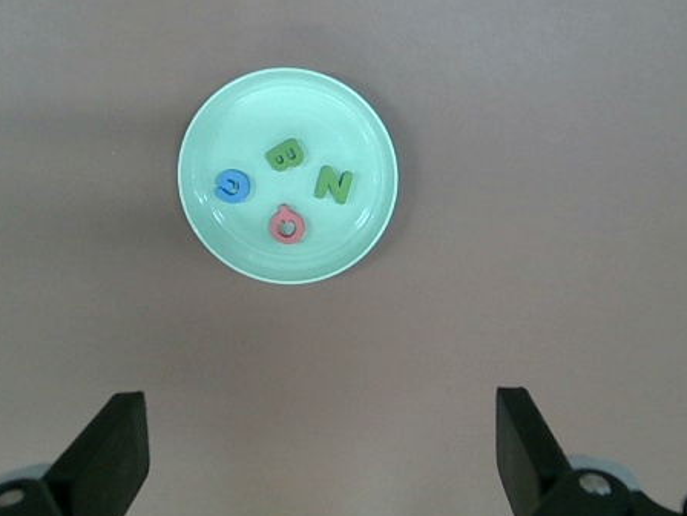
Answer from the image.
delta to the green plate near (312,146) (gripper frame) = 3.1 cm left, 4.9 cm up and 39.6 cm forward
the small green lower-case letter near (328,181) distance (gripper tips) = 39.5 cm
